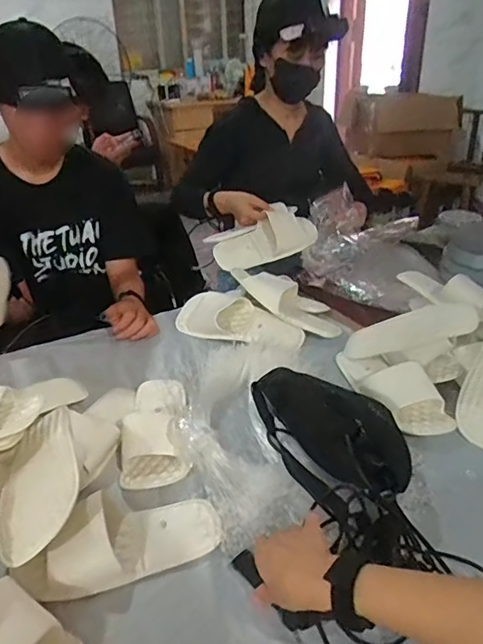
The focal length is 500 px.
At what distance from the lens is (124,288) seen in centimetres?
128.2

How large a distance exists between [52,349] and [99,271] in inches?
16.29

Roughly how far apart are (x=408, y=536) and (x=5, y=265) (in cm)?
73.4

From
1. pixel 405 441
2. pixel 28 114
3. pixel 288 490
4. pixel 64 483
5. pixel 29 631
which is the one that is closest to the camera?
pixel 29 631

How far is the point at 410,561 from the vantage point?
0.546 meters

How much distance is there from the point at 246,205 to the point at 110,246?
1.342 ft

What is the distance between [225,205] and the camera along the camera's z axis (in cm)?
128.5

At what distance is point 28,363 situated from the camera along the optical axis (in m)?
0.952

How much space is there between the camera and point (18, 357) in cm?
96.9

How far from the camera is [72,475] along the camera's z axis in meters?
0.568

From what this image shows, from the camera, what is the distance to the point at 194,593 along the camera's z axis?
54.4 centimetres

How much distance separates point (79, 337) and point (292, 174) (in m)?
0.813

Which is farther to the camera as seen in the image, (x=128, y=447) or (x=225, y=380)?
(x=225, y=380)

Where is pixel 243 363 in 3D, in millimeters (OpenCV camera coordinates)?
(5, 75, 909)

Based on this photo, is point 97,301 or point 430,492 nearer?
point 430,492

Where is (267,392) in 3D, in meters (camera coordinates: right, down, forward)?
(0.042, 0.113, 0.810)

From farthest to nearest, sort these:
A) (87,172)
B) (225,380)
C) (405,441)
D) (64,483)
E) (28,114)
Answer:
(87,172), (28,114), (225,380), (405,441), (64,483)

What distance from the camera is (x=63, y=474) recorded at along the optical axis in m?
0.574

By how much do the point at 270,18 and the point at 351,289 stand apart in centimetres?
71.8

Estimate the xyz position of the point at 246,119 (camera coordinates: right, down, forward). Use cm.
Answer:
(1.4, -60.0, 148.6)

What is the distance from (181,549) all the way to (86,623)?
0.122 meters

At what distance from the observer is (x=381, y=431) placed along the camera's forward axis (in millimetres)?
696

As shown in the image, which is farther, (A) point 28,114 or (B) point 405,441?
(A) point 28,114
